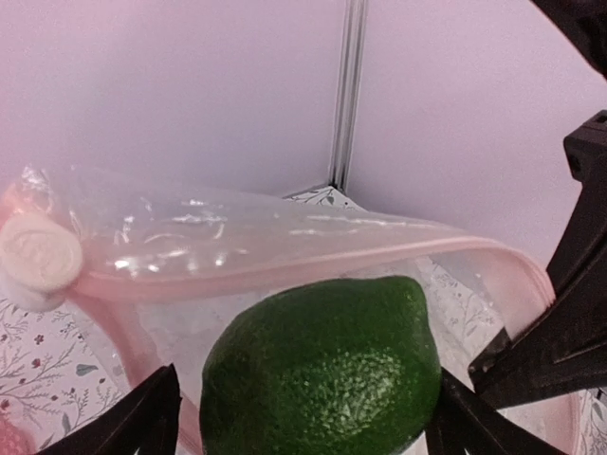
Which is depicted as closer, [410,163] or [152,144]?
[152,144]

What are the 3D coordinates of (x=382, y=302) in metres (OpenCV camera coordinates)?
(0.021, 0.020, 0.079)

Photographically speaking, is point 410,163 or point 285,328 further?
point 410,163

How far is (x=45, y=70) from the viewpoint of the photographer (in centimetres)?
30.3

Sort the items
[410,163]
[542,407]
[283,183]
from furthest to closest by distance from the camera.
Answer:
[283,183], [410,163], [542,407]

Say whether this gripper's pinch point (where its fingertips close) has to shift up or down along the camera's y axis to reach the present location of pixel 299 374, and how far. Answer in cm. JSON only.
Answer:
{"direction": "up", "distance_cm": 1.8}

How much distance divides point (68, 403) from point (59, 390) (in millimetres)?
25

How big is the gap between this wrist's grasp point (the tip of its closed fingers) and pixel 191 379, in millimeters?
287

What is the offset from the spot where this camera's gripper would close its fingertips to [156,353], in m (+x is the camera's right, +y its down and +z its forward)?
(-0.173, 0.105, 0.248)

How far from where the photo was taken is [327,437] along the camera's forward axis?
2.37 inches

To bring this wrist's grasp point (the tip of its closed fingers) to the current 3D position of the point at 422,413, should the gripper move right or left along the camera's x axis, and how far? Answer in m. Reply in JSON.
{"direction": "right", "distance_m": 0.031}

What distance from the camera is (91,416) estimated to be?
261 millimetres

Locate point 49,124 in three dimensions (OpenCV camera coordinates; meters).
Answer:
(-0.349, -0.137, 0.343)

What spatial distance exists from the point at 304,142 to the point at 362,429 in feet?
2.017

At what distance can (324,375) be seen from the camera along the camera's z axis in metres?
0.066

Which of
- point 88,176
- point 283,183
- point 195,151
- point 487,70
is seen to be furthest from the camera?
point 283,183

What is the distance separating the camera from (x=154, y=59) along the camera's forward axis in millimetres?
391

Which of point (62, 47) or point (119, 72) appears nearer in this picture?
point (62, 47)

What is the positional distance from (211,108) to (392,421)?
1.676 ft

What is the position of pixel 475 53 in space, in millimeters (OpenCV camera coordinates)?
(263, -255, 391)

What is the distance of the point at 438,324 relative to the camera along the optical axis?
40.2 centimetres

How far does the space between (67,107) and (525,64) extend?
2.086ft

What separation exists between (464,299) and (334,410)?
0.455 m

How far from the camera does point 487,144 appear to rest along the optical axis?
0.429m

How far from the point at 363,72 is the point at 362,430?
635mm

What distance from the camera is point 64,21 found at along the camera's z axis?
0.937 ft

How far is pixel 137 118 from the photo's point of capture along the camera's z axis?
1.388 ft
